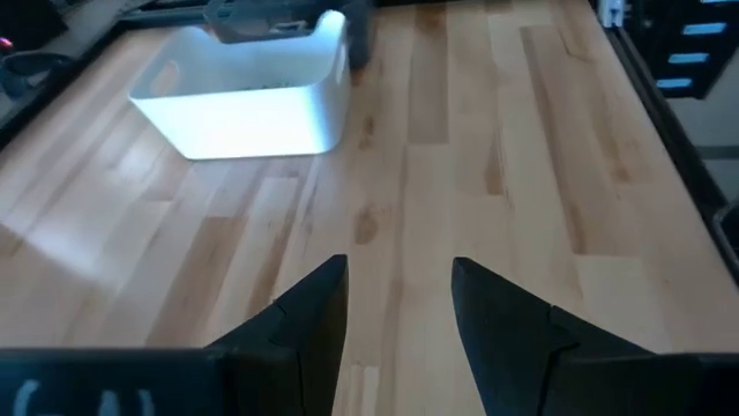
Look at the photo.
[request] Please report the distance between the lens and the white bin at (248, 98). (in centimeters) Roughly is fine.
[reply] Roughly 32 centimetres
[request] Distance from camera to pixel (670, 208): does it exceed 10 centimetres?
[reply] Yes
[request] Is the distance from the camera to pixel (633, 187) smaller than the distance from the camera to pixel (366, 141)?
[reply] Yes
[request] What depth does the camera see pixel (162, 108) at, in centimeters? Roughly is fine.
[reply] Roughly 35 centimetres
